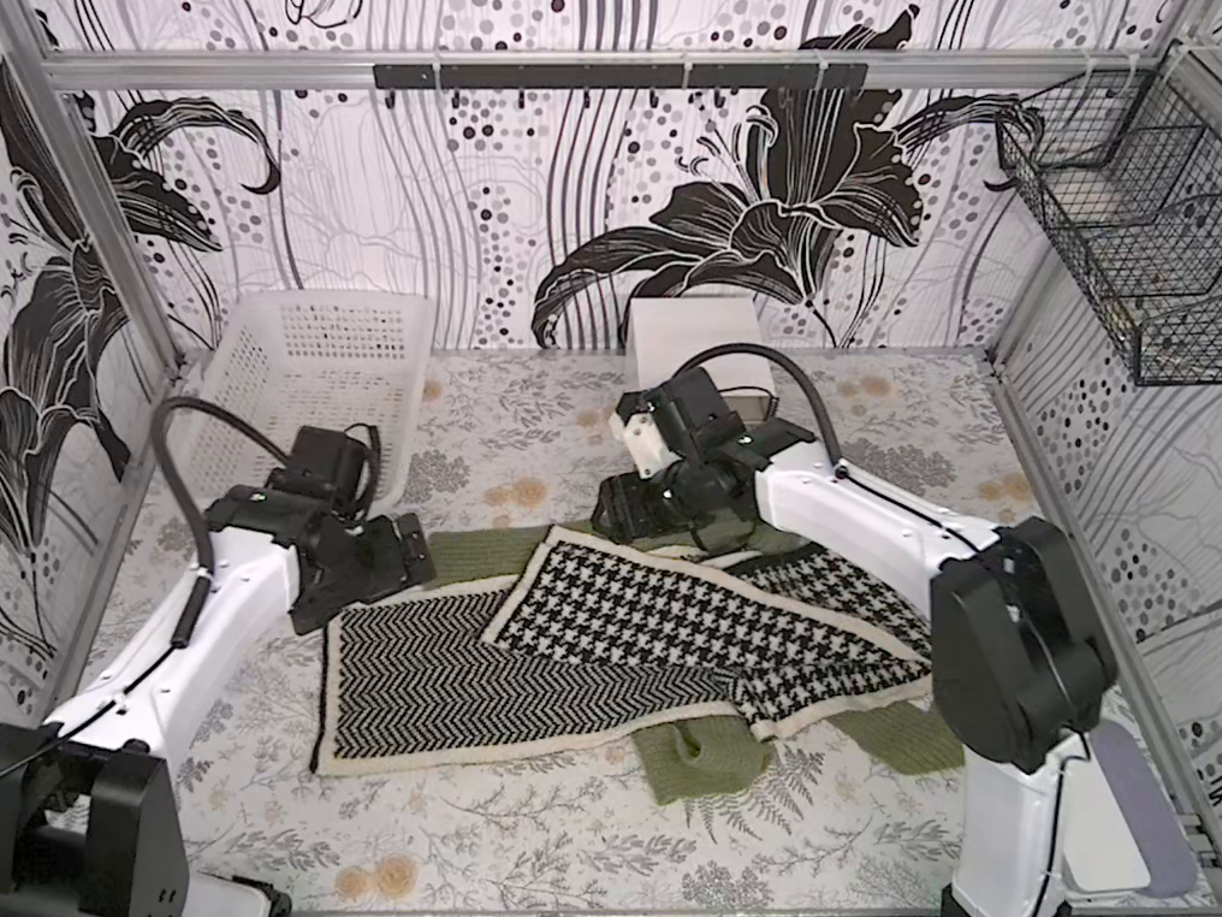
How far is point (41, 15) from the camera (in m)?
0.900
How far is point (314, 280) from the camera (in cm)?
117.8
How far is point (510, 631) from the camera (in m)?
0.937
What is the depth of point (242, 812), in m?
0.852
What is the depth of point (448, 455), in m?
1.126
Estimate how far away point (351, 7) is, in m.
0.907
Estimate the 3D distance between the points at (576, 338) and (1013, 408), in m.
0.616
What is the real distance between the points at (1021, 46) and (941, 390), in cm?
43.7
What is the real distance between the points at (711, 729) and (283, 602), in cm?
47.1
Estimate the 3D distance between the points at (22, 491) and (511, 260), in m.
0.633
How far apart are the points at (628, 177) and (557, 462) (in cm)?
36.2
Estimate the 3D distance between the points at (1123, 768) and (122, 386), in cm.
121.4
